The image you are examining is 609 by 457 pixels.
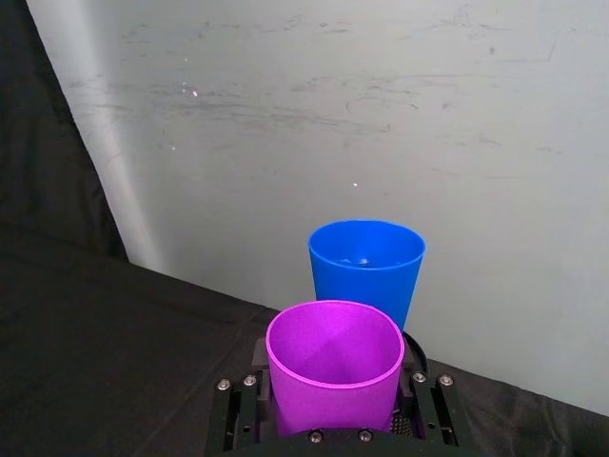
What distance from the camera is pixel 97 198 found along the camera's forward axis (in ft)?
2.72

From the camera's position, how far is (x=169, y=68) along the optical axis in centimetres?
70.7

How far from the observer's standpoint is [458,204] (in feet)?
1.90

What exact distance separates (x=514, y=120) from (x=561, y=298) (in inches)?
11.37

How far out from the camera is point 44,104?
28.26 inches

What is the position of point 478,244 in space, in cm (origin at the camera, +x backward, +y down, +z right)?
(-59.3, 2.4, 27.7)

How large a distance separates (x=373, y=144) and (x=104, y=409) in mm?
491

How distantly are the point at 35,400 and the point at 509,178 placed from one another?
612 millimetres

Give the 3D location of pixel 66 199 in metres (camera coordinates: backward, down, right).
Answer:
(-0.787, -0.062, -0.503)

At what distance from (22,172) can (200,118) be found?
36.5 cm

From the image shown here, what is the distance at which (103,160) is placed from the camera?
883 millimetres

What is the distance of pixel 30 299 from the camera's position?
463mm

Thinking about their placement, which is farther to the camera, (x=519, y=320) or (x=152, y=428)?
(x=519, y=320)

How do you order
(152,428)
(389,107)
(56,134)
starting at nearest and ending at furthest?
(152,428) < (389,107) < (56,134)

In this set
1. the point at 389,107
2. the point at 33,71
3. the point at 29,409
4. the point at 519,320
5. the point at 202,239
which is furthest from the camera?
the point at 202,239

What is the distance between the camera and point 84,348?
1.269 feet

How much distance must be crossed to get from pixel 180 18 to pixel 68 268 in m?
0.46

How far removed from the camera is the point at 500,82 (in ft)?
1.58

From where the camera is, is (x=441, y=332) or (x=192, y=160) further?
(x=192, y=160)

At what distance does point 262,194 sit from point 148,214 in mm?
370

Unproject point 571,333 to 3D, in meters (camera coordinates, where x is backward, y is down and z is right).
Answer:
(-0.594, 0.168, 0.428)

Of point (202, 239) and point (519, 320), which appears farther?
point (202, 239)

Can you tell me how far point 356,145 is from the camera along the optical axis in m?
0.61
